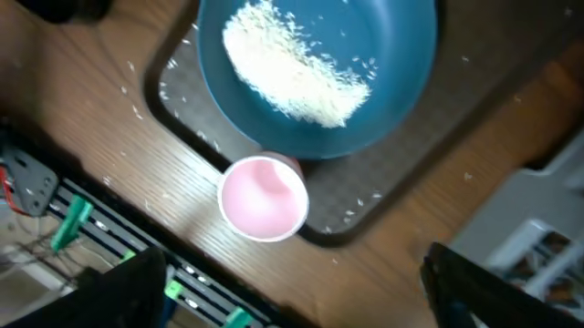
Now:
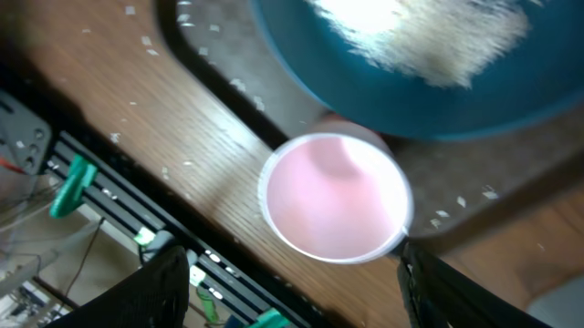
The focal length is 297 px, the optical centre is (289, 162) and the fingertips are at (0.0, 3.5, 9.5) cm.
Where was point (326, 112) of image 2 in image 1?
[263, 149]
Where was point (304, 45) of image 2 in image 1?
[243, 108]
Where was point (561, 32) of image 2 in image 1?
[385, 93]
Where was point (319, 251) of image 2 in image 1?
[259, 234]
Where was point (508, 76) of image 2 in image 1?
[364, 119]
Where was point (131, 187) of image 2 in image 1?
[121, 218]
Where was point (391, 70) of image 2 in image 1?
[298, 119]
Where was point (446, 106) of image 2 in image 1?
[332, 138]
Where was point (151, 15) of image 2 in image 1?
[138, 92]
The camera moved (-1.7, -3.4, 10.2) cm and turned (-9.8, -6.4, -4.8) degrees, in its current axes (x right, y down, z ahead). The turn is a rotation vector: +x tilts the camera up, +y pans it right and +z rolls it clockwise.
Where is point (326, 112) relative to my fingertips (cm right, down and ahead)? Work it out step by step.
In image 1: (263, 149)
Lens distortion: small
Without the rotation = (263, 149) rotated by (9.8, 6.4, 4.8) degrees = (299, 97)
Disparity in x = 299 - 326 = -27 px
Pixels from centre = 299 - 289 = 10 px
Depth = (focal length * move right - pixels from centre * move ahead) / disparity = (297 * (-1.7) - 10 * 10.2) / (-27) = (-504.9 - 102) / (-27) = -606.9 / (-27) = 22.5 cm
Right of the camera = (x - centre x) * depth / focal length = (326 - 289) * 22.5 / 297 = 2.8 cm
Down from the camera = (y - centre y) * depth / focal length = (112 - 162) * 22.5 / 297 = -3.8 cm
Offset = (right, down, depth) - fingertips = (2.8, -3.8, 22.5) - (0.0, 3.5, 9.5) = (2.8, -7.3, 13.0) cm
Would the fingertips close on that exact spot? no
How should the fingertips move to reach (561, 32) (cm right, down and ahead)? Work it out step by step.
In image 1: (385, 93)
Lens distortion: small
Without the rotation = (385, 93) rotated by (9.8, 6.4, 4.8) degrees = (438, 43)
Disparity in x = 438 - 561 = -123 px
Pixels from centre = 438 - 289 = 149 px
Depth = (focal length * move right - pixels from centre * move ahead) / disparity = (297 * (-1.7) - 149 * 10.2) / (-123) = (-504.9 - 1519.8) / (-123) = -2024.7 / (-123) = 16.5 cm
Right of the camera ≈ 15.3 cm
Down from the camera ≈ -7.3 cm
Offset = (right, down, depth) - fingertips = (15.3, -7.3, 16.5) - (0.0, 3.5, 9.5) = (15.3, -10.8, 7.0) cm
Would the fingertips close on that exact spot? no
